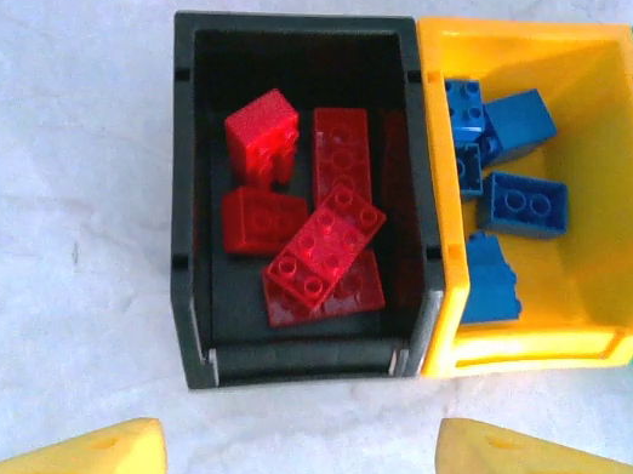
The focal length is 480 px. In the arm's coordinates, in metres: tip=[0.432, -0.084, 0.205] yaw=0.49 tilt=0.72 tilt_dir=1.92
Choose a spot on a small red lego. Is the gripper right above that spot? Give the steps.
Small red lego: pixel (341, 132)
Where the gripper would land: (259, 407)
Gap right in the image ≈ 0.045 m
Gap up in the image ≈ 0.157 m
Image right, in the arm's axes = (cos(yaw), sin(yaw)) = (cos(0.49), sin(0.49)) = (0.882, 0.471)
Image up, in the arm's axes = (-sin(yaw), cos(yaw)) = (-0.471, 0.882)
Move = gap right × image right + gap up × image up = 0.045 × (0.882, 0.471) + 0.157 × (-0.471, 0.882) = (-0.034, 0.160) m
New position = tip + move = (0.432, -0.084) + (-0.034, 0.160) = (0.398, 0.076) m
Distance to move = √((-0.034)² + 0.160²) = 0.164 m
Lined up (within 0.02 m)? 0.164 ≥ 0.02, so no
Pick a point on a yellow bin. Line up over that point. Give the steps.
Yellow bin: pixel (599, 286)
Where the gripper would land: (259, 407)
Gap right in the image ≈ 0.191 m
Gap up in the image ≈ 0.065 m
Image right, in the arm's axes = (cos(yaw), sin(yaw)) = (cos(0.49), sin(0.49)) = (0.882, 0.471)
Image up, in the arm's axes = (-sin(yaw), cos(yaw)) = (-0.471, 0.882)
Move = gap right × image right + gap up × image up = 0.191 × (0.882, 0.471) + 0.065 × (-0.471, 0.882) = (0.138, 0.147) m
New position = tip + move = (0.432, -0.084) + (0.138, 0.147) = (0.570, 0.063) m
Distance to move = √(0.138² + 0.147²) = 0.202 m
Lined up to begin with (within 0.02 m)? 0.202 ≥ 0.02, so no
